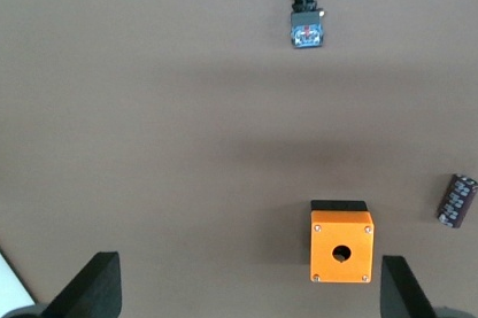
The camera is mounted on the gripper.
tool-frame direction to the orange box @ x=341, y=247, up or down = down
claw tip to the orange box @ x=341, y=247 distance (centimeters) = 40.0
